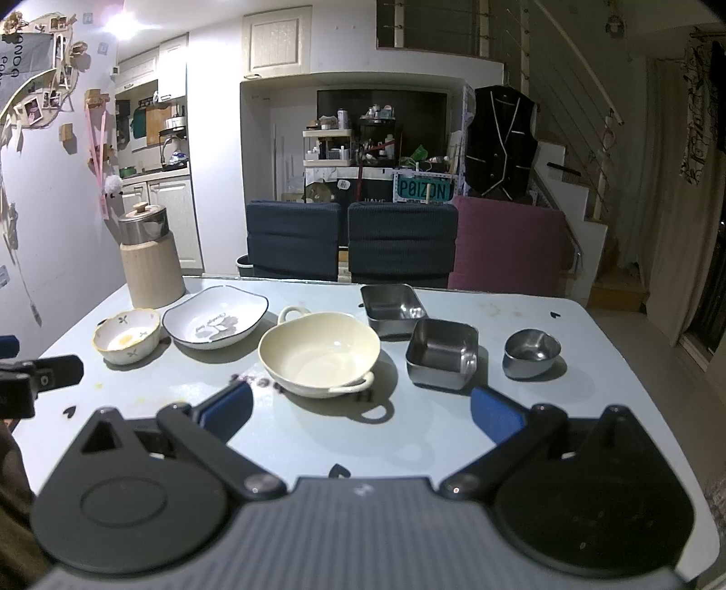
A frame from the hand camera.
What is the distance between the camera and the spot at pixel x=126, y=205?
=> 224.1 cm
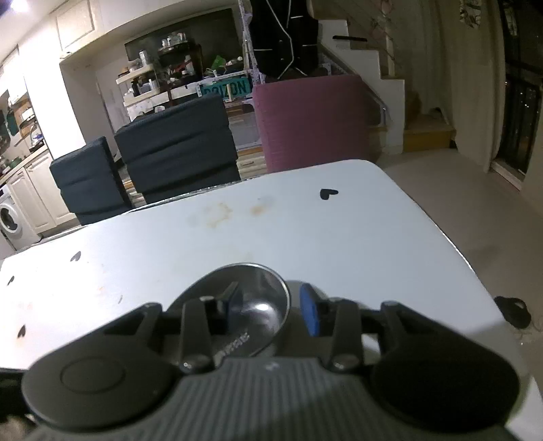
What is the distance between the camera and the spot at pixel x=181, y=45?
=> 133.3 cm
